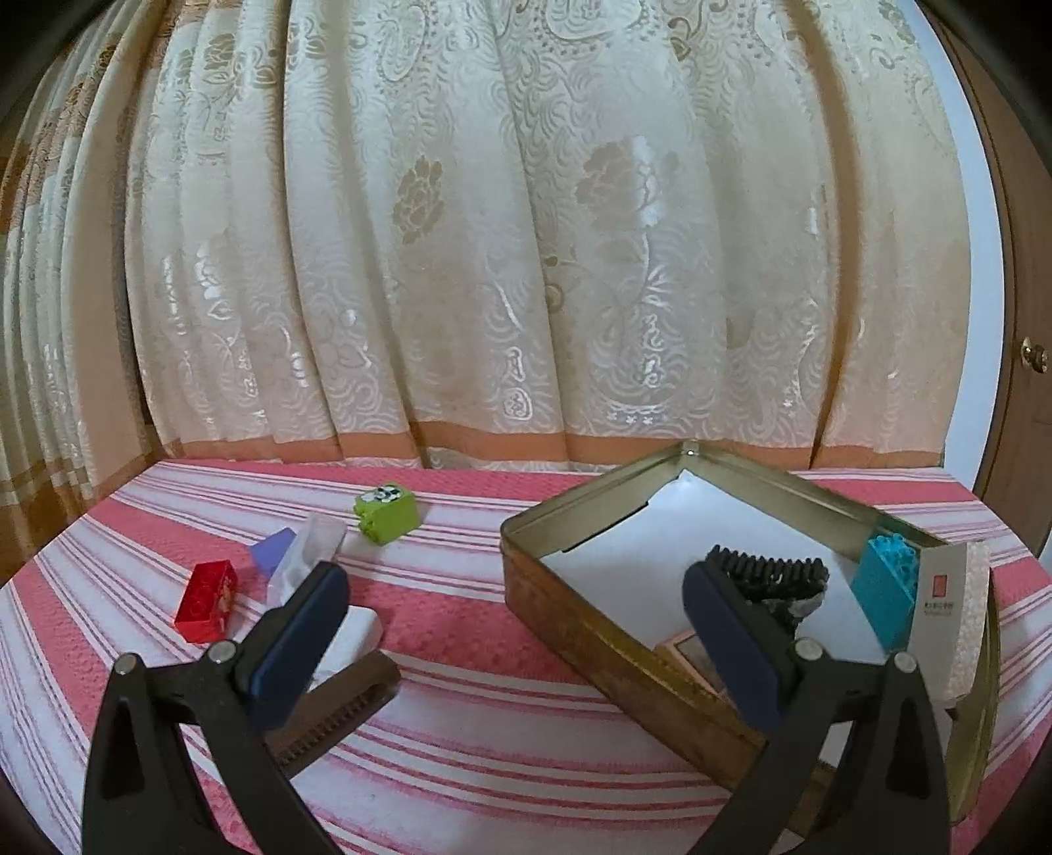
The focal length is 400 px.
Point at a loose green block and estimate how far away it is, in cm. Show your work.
Location: (385, 513)
Opposite edges: (375, 487), (397, 538)
Apparent size = √((397 − 375)² + (538 − 487)²) = 56 px
Real size ≈ 4.4 cm
Depth = focal length × real size ÷ apparent size = 400 × 4.4 ÷ 56 = 31.4 cm
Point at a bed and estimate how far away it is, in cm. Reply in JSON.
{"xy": [459, 690], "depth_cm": 17.5}
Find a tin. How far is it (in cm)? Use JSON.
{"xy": [566, 611], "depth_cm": 17.4}
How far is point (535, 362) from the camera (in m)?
0.346
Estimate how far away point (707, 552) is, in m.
0.252
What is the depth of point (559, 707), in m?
0.164
